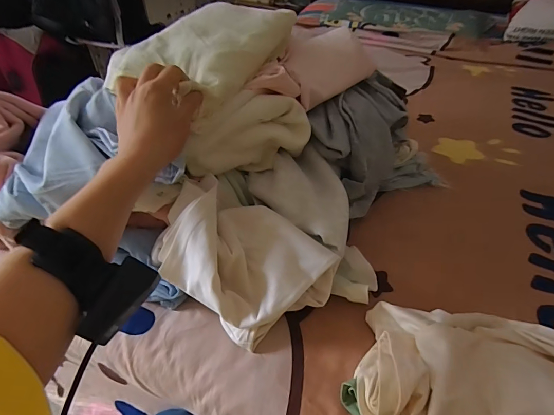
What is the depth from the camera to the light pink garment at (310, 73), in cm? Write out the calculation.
Edges: (245, 88), (349, 29)
Real size across the view ≈ 18.7 cm
Apparent size = √((349 - 245)² + (88 - 29)²) = 120 px
Focal length ≈ 350 px
Depth = focal length × real size / apparent size = 350 × 18.7 / 120 = 54.5 cm
